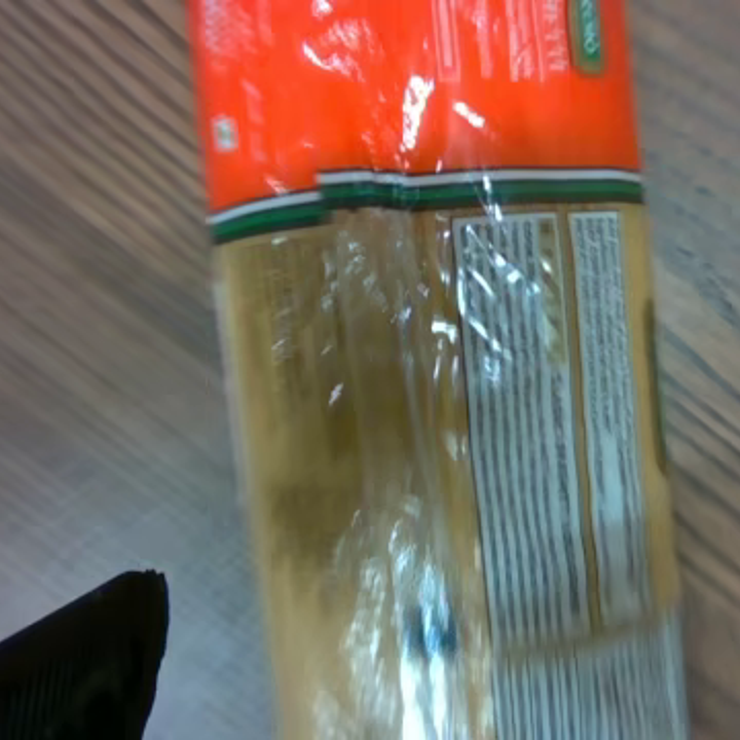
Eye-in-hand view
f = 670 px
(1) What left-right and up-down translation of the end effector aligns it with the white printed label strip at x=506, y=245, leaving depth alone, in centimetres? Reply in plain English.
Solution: Depth aside, aligning with the white printed label strip at x=506, y=245 needs a move of 0.7 cm to the right and 4.3 cm up.
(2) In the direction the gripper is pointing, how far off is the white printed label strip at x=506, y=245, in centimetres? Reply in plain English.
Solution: Only counting the approach direction, the white printed label strip at x=506, y=245 is forward of the fingertip plane by 3.8 cm.
